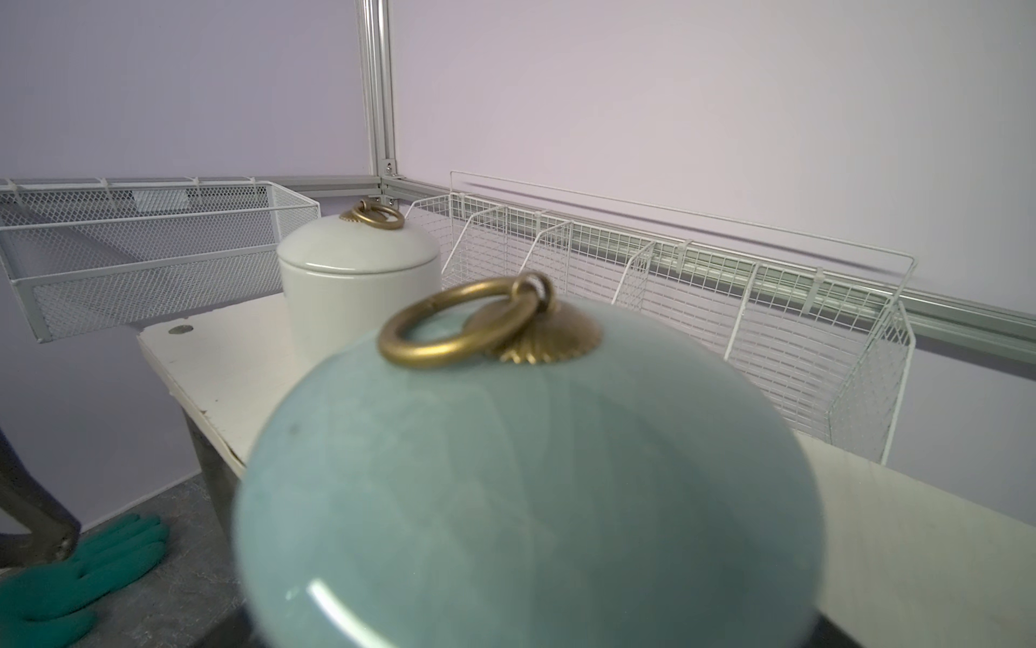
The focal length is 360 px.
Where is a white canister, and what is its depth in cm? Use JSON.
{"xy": [358, 264], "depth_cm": 15.5}
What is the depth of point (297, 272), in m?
0.157
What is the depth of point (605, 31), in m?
0.404
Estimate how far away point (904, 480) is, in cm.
18.2
